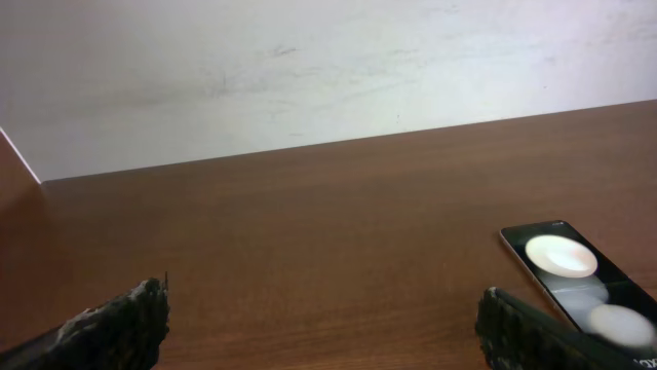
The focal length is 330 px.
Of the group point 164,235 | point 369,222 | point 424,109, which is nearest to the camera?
point 369,222

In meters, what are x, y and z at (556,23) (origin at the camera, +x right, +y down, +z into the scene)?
(0.378, -0.270, 0.547)

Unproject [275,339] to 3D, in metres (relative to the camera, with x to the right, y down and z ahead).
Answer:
(-0.046, 0.132, 0.286)

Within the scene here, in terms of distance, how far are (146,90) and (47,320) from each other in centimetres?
38.4

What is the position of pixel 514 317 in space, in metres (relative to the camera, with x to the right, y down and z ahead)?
(0.046, 0.032, 0.082)

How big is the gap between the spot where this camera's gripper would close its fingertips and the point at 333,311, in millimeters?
224

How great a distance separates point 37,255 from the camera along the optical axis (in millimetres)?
446

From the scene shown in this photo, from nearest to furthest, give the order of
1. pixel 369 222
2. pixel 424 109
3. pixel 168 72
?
1. pixel 369 222
2. pixel 168 72
3. pixel 424 109

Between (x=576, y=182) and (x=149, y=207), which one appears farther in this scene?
(x=149, y=207)

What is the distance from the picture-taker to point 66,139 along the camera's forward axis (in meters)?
0.613

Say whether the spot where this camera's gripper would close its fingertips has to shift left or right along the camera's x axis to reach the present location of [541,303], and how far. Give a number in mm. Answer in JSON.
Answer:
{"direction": "right", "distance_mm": 182}

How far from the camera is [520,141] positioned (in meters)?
0.543

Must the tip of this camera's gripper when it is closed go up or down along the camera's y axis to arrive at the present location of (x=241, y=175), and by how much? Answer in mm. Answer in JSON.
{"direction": "up", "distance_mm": 52}

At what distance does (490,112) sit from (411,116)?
0.149 metres

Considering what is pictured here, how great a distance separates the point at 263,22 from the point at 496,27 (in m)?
0.383

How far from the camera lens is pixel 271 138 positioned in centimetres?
63.0

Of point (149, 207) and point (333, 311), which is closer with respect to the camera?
point (333, 311)

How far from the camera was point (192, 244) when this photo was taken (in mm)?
422

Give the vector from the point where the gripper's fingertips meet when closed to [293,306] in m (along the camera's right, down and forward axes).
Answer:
(-0.033, 0.080, 0.220)

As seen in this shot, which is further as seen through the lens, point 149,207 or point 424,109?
point 424,109

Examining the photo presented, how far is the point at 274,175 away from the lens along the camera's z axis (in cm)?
55.7

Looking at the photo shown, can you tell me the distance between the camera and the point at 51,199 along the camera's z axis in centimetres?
58.9

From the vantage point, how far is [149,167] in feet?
2.130

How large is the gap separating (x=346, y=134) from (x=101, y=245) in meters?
0.427

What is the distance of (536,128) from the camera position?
57.6 cm

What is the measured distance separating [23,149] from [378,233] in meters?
0.683

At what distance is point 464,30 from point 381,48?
140 millimetres
